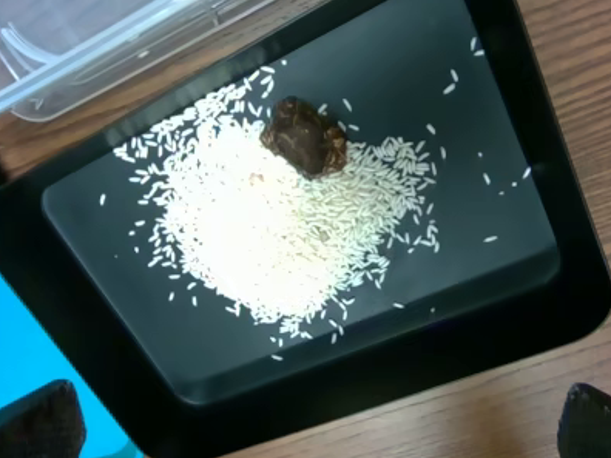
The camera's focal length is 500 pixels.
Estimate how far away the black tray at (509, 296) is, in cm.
26.2
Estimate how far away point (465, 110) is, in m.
0.24
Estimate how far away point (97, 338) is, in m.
0.29
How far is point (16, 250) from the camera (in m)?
0.26
